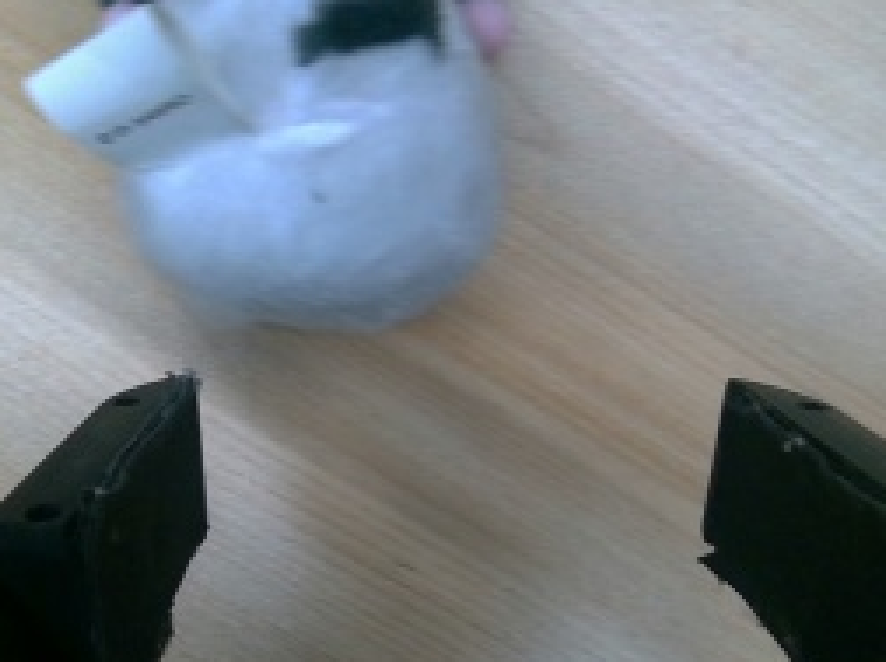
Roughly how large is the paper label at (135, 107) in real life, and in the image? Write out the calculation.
Physical size ≈ 1.4 cm
Endpoints: (92, 39), (167, 157)
Size in the image = sqrt((167 - 92)^2 + (157 - 39)^2) = 140 px
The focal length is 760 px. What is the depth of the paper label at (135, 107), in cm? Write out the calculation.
Distance from the camera = focal length * physical size / size in the image = 760 * 1.4 / 140 = 7.6 cm
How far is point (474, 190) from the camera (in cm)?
9.5
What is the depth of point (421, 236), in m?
0.09
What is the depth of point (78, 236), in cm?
14.0
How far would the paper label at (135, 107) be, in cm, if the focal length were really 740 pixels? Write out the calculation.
Distance from the camera = focal length * physical size / size in the image = 740 * 1.4 / 140 = 7.4 cm
